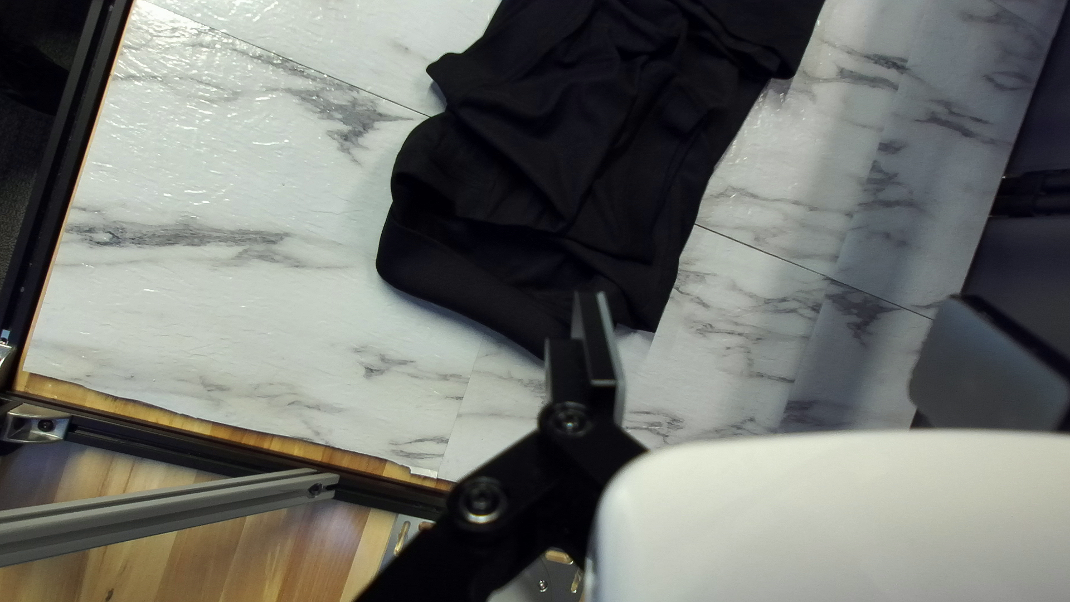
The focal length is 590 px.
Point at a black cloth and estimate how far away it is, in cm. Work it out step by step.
Position in the image: (599, 91)
Opposite edges: (436, 61), (703, 189)
Span in pixels = √((703 − 436)² + (189 − 61)²) = 296 px
True span ≈ 24.3 cm
Distance = focal length × true span ÷ span in pixels = 590 × 24.3 ÷ 296 = 48.4 cm
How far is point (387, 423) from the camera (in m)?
0.473
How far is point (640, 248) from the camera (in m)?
0.491
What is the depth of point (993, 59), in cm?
58.6
